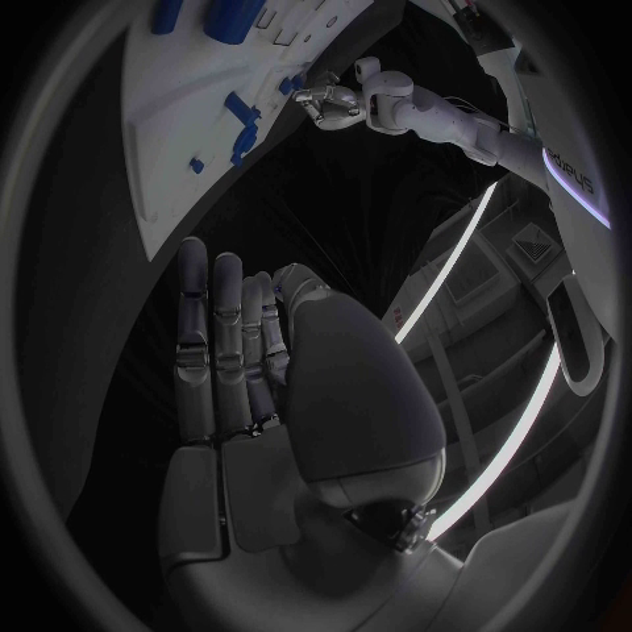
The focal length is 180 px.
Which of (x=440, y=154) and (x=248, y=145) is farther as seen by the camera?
(x=440, y=154)

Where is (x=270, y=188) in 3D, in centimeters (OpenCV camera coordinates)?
(-12.5, -31.5, 49.5)

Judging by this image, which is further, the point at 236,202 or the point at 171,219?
the point at 236,202

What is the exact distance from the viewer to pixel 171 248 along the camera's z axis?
0.896 feet

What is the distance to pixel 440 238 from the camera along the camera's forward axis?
2257 mm

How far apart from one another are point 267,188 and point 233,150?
260mm

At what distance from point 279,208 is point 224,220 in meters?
0.191

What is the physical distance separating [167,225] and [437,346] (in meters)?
2.323

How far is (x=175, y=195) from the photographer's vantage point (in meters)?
0.167

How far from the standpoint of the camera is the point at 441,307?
187.7 centimetres

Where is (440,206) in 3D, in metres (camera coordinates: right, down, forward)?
(0.908, -0.613, 0.967)

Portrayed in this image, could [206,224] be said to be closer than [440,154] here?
Yes

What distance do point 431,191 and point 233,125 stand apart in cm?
119.0

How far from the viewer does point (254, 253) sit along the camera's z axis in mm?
510

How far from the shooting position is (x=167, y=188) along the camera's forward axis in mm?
138

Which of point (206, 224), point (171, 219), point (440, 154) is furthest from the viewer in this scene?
point (440, 154)

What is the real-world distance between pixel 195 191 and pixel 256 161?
0.305m

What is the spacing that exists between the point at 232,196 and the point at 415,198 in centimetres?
99.1

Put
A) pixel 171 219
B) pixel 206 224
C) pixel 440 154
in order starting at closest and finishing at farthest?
pixel 171 219, pixel 206 224, pixel 440 154

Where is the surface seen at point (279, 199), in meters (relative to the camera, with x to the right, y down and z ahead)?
(-0.101, -0.300, 0.527)

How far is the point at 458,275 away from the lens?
180.9 centimetres

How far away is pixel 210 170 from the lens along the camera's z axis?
222 millimetres

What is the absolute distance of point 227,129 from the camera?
17.5 centimetres
